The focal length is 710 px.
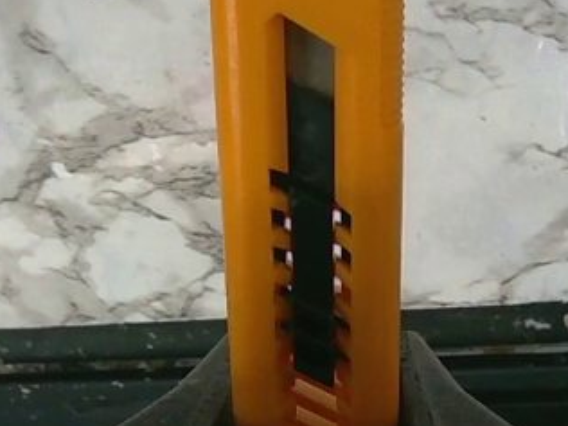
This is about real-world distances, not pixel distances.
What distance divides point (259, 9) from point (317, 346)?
4.2 cm

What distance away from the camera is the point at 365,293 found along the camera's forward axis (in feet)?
0.290

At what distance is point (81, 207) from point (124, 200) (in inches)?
0.81

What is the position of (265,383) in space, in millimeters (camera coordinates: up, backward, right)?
(-22, -92, -2)

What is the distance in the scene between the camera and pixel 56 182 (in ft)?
0.985

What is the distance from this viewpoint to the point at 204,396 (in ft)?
0.342

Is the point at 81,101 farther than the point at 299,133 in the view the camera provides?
Yes

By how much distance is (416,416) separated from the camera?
9.3 centimetres

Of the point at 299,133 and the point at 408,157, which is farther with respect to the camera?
the point at 408,157

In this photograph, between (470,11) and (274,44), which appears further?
(470,11)

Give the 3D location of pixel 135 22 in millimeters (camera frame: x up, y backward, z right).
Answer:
(68, -264, -52)

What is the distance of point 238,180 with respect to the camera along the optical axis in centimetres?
8.5

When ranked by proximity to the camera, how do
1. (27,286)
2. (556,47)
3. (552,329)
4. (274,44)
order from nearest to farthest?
(274,44) < (556,47) < (552,329) < (27,286)

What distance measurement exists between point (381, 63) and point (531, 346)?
228 mm

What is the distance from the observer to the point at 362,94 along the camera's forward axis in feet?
0.270

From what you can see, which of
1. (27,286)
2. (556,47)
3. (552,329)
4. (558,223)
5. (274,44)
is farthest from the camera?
(27,286)

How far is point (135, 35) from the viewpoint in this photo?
0.266m

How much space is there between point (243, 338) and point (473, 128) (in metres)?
0.176

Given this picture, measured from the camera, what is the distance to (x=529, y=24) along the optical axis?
0.227 meters

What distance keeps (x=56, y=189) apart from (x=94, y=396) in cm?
10.7

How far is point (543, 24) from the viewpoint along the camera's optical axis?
226 millimetres

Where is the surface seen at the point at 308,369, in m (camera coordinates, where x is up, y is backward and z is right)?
(-0.021, -0.093, 0.003)
